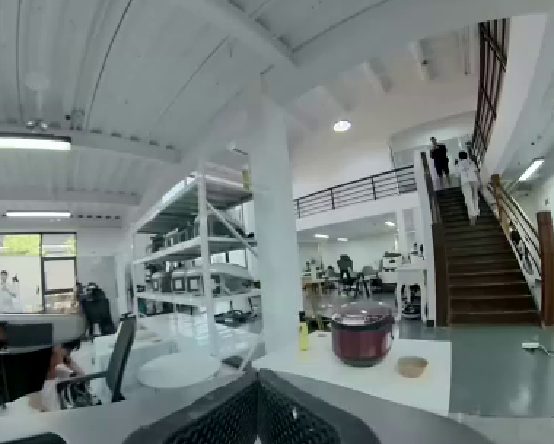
Prompt: What is the depth value of pixel <239, 119>? A rough figure will do. Reply in plain English.
Response: I'd say 7 ft.

Prompt: Next: pixel <150, 376> or the rice cooker at <363, 333>, which is closer to the camera? Reply in plain English.
Response: The rice cooker at <363, 333> is closer to the camera.

Prompt: From this vantage point, how far off is pixel <172, 130>? A rough figure will do. Reply in plain English.
Response: That's 8 ft.

